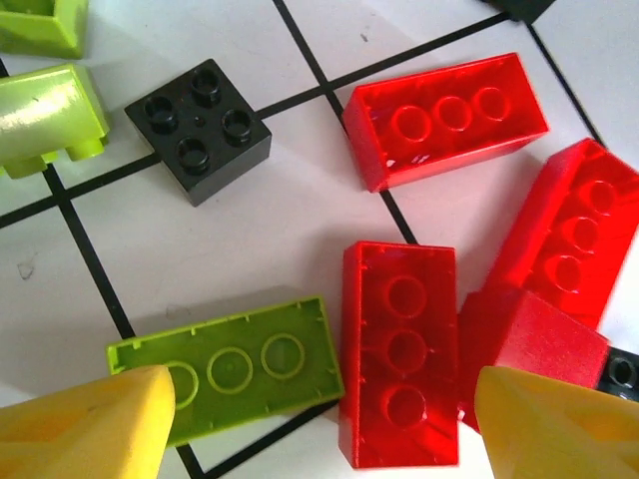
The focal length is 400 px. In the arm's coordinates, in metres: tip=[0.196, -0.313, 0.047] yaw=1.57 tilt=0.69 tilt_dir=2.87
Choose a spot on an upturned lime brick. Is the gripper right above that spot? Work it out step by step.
Upturned lime brick: pixel (229, 363)
Spot straight below the gripper: (303, 371)
Offset right in the image ≈ -0.022 m
Offset up in the image ≈ 0.002 m
Image right, in the arm's axes = (cos(yaw), sin(yaw)) = (cos(1.57), sin(1.57)) = (0.001, 1.000)
Image up, in the arm's axes = (-sin(yaw), cos(yaw)) = (-1.000, 0.001)
Move = offset right × image right + offset up × image up = -0.022 × (0.001, 1.000) + 0.002 × (-1.000, 0.001) = (-0.002, -0.022) m
New position = tip + move = (0.196, -0.313) + (-0.002, -0.022) = (0.194, -0.335) m
Length of the move = √((-0.002)² + (-0.022)²) = 0.022 m
Lined up (within 0.02 m)? 0.022 ≥ 0.02, so no
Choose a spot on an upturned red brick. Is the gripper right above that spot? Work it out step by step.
Upturned red brick: pixel (399, 354)
Spot straight below the gripper: (303, 371)
Offset right in the image ≈ 0.028 m
Offset up in the image ≈ 0.005 m
Image right, in the arm's axes = (cos(yaw), sin(yaw)) = (cos(1.57), sin(1.57)) = (0.001, 1.000)
Image up, in the arm's axes = (-sin(yaw), cos(yaw)) = (-1.000, 0.001)
Move = offset right × image right + offset up × image up = 0.028 × (0.001, 1.000) + 0.005 × (-1.000, 0.001) = (-0.005, 0.028) m
New position = tip + move = (0.196, -0.313) + (-0.005, 0.028) = (0.191, -0.285) m
Length of the move = √((-0.005)² + 0.028²) = 0.028 m
Lined up (within 0.02 m)? 0.028 ≥ 0.02, so no
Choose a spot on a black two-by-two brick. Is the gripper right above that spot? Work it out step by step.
Black two-by-two brick: pixel (197, 130)
Spot straight below the gripper: (303, 371)
Offset right in the image ≈ -0.034 m
Offset up in the image ≈ 0.071 m
Image right, in the arm's axes = (cos(yaw), sin(yaw)) = (cos(1.57), sin(1.57)) = (0.001, 1.000)
Image up, in the arm's axes = (-sin(yaw), cos(yaw)) = (-1.000, 0.001)
Move = offset right × image right + offset up × image up = -0.034 × (0.001, 1.000) + 0.071 × (-1.000, 0.001) = (-0.071, -0.034) m
New position = tip + move = (0.196, -0.313) + (-0.071, -0.034) = (0.125, -0.347) m
Length of the move = √((-0.071)² + (-0.034)²) = 0.079 m
Lined up (within 0.02 m)? 0.079 ≥ 0.02, so no
